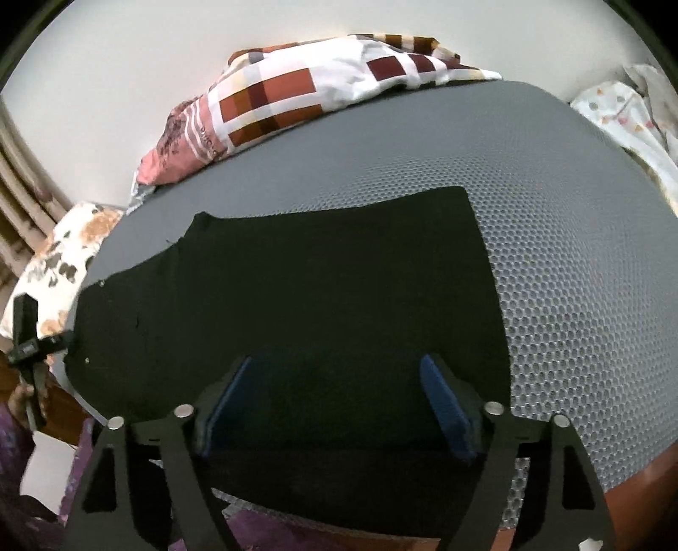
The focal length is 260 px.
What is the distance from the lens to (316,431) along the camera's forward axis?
0.12m

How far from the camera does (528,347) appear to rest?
4.18 inches

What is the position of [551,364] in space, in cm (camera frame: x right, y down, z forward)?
(11.0, 3.9, 9.6)

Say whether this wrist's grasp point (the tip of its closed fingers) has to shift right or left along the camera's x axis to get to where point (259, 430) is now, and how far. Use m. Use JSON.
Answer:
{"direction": "left", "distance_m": 0.043}

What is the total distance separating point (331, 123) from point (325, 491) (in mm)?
426

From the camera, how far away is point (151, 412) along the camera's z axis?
0.16 m

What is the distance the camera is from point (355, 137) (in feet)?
0.97

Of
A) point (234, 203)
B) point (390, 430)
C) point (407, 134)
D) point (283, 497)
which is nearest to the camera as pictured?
point (283, 497)

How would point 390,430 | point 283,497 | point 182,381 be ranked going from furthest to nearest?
point 182,381 → point 390,430 → point 283,497

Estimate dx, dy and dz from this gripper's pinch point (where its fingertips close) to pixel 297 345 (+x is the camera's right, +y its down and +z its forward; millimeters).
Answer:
(-23, -2, 23)

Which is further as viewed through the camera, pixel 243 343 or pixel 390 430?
pixel 243 343

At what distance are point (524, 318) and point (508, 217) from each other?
8.2cm

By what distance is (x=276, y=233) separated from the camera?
0.21 metres

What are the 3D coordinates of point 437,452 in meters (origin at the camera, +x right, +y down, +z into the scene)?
(0.046, 0.074, 0.094)

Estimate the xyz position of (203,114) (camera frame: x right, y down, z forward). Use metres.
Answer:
(-0.243, -0.320, 0.362)

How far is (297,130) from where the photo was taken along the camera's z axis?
377 mm

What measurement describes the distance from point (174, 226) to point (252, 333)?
0.30 metres

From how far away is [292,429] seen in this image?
12.4 cm

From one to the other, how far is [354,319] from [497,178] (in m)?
0.17

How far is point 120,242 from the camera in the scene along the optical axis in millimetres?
472

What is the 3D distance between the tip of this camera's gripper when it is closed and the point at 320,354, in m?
0.02

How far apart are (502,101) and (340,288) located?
38.5cm

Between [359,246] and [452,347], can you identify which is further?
[359,246]

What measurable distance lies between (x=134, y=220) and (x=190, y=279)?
51.0 centimetres

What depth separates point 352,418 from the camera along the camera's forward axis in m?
0.12

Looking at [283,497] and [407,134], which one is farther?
[407,134]

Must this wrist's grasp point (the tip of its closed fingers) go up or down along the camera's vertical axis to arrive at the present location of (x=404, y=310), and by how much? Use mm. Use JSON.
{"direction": "up", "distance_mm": 24}
